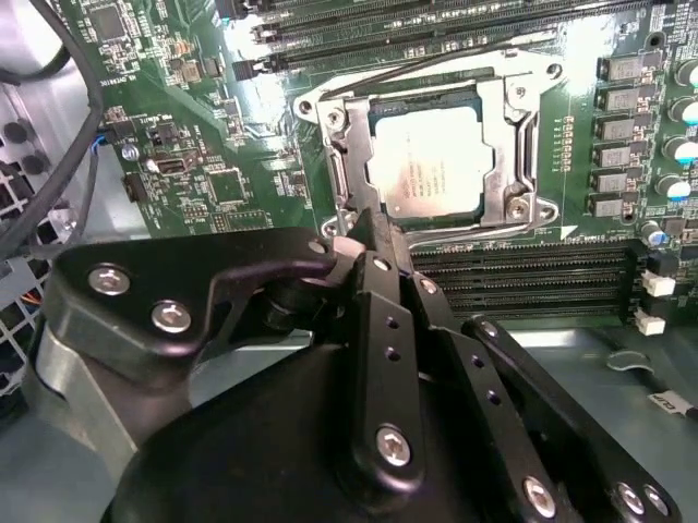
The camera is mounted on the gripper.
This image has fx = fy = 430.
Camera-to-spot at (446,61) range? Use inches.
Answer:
6 inches or so.
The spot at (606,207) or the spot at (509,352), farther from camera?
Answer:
The spot at (606,207) is further.
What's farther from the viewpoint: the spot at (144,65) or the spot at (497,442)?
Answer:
That would be the spot at (144,65).
